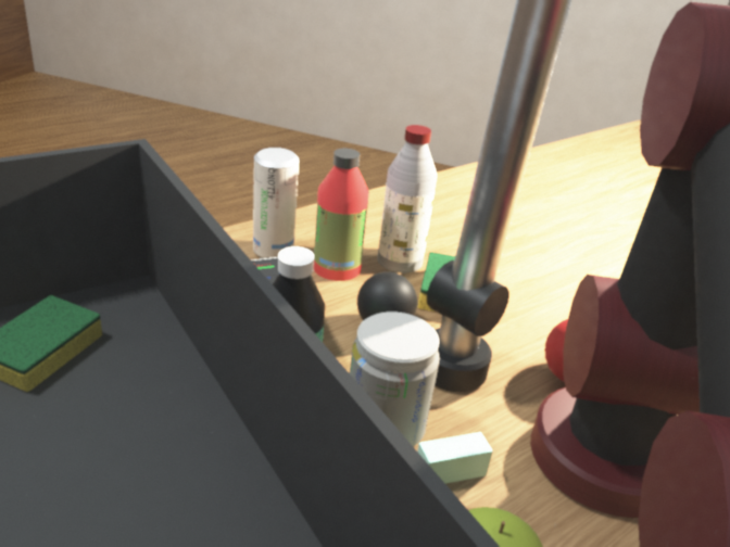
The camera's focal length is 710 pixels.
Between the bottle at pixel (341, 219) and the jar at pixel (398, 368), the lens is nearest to the jar.
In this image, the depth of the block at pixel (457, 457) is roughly 600 millimetres.
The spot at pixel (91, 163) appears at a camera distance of 729 millimetres.
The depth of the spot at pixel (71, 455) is 593 millimetres.
